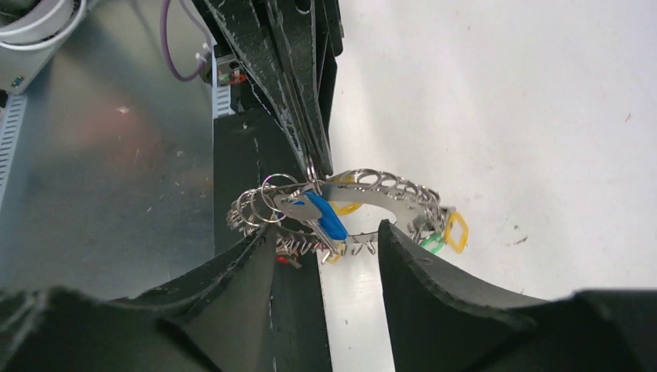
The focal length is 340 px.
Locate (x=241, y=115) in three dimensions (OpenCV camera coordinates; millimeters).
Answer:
(-129, -108, 490)

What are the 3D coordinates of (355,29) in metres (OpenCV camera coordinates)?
(0.041, -0.249, 0.522)

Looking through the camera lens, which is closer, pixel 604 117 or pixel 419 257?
pixel 419 257

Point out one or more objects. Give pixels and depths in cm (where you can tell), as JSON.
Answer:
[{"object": "blue tag", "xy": [325, 219], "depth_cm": 17.1}, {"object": "yellow tag", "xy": [455, 231]}, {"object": "green tag", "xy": [433, 245]}, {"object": "keyring", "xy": [386, 186]}]

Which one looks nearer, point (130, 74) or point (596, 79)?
point (596, 79)

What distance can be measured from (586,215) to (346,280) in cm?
27.8

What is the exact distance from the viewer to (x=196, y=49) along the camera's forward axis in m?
0.56

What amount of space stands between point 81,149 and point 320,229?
1.682 ft

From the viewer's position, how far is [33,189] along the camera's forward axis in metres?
0.50

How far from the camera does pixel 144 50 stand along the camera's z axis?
1.881 feet

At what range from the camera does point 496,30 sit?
48.8 centimetres

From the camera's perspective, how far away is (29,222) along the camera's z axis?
0.48 meters

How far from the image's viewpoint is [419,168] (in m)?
0.42

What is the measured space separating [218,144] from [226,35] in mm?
349

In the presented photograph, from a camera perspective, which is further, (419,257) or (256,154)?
(256,154)

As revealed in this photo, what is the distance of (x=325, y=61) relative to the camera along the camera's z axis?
18.8 centimetres

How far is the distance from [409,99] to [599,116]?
0.769 ft

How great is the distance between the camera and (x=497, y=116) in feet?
1.42
